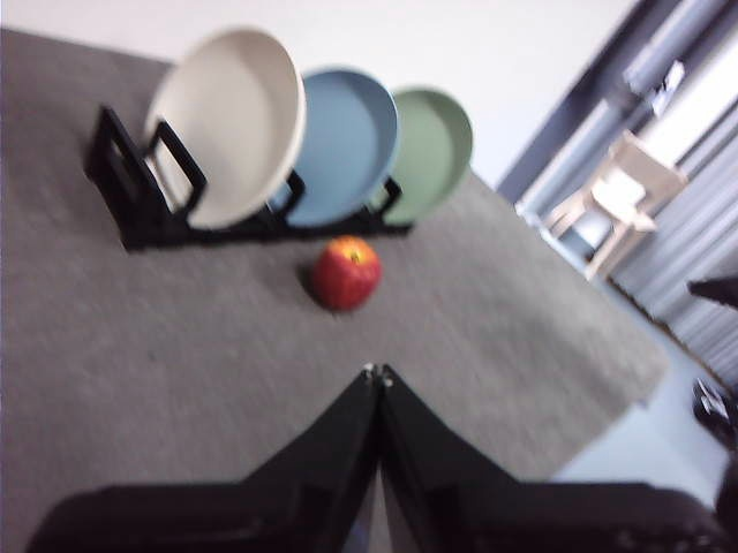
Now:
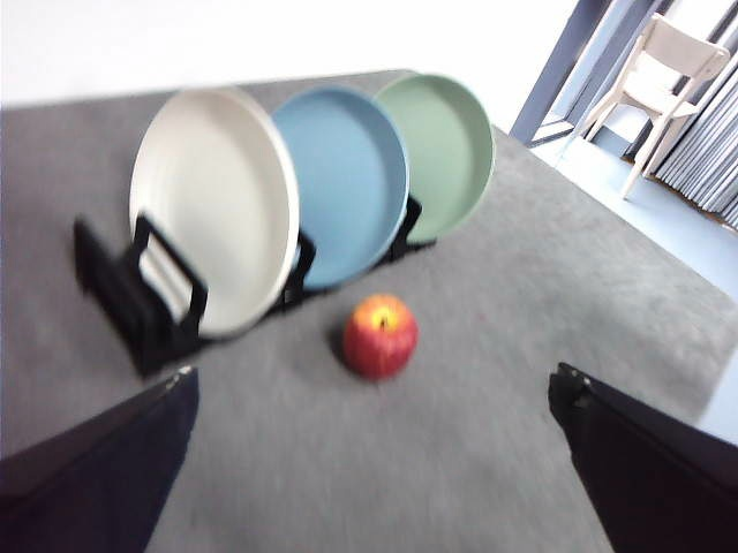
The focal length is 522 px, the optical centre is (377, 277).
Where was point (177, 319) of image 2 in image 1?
[170, 209]
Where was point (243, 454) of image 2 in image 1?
[206, 326]
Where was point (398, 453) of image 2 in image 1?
[344, 365]
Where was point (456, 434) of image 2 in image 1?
[398, 368]
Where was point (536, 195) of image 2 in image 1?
[501, 228]
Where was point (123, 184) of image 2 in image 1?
[140, 115]
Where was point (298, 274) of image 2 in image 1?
[284, 211]
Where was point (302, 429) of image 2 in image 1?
[262, 324]
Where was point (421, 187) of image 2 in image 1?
[404, 177]
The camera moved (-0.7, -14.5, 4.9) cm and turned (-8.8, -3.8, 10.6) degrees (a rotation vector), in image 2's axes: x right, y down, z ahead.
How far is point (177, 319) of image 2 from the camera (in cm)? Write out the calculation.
In image 1: (170, 209)
Lens distortion: small
Without the rotation = (170, 209) rotated by (8.8, 3.8, -10.6) degrees = (188, 165)
Parallax in y = 165 - 319 = -154 px
Pixels from centre = 165 - 277 = -112 px
Depth = (focal length * move down - pixels from centre * move ahead) / parallax = (522 * (-14.5) - (-112) * 4.9) / (-154) = (-7569 - (-548.8)) / (-154) = -7020.2 / (-154) = 45.6 cm
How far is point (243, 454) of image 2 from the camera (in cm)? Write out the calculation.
In image 1: (206, 326)
Lens distortion: small
Without the rotation = (206, 326) rotated by (8.8, 3.8, -10.6) degrees = (249, 273)
Parallax in y = 273 - 454 = -181 px
Pixels from centre = 273 - 277 = -4 px
Depth = (focal length * move down - pixels from centre * move ahead) / parallax = (522 * (-14.5) - (-4) * 4.9) / (-181) = (-7569 - (-19.6)) / (-181) = -7549.4 / (-181) = 41.7 cm
